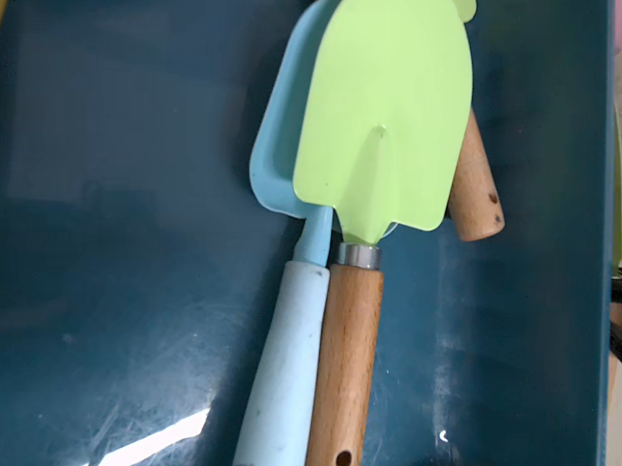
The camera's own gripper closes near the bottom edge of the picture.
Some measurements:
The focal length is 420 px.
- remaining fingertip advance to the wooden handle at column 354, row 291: 7 centimeters.
